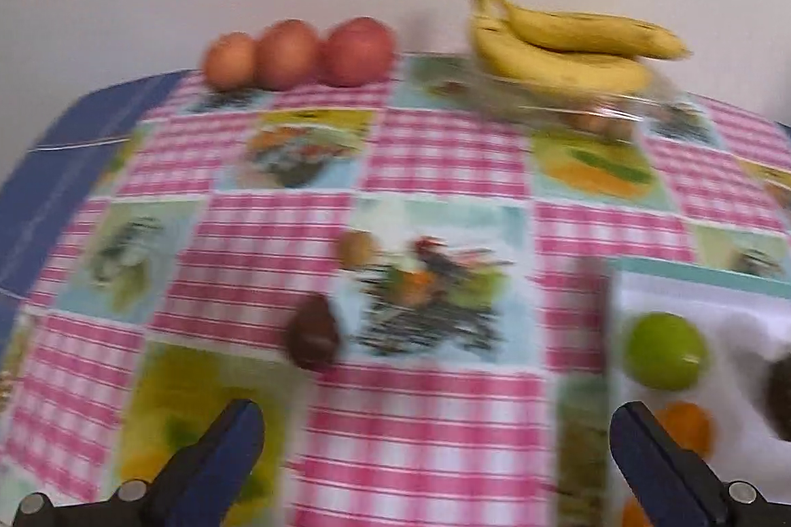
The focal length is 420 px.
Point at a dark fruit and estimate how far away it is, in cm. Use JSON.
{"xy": [312, 341], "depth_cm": 19.9}
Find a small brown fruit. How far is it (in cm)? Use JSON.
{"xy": [357, 248], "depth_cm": 24.3}
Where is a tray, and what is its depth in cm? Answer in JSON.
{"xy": [760, 304], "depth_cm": 23.0}
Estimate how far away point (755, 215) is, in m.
0.282
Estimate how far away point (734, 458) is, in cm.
17.7
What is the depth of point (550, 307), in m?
0.242
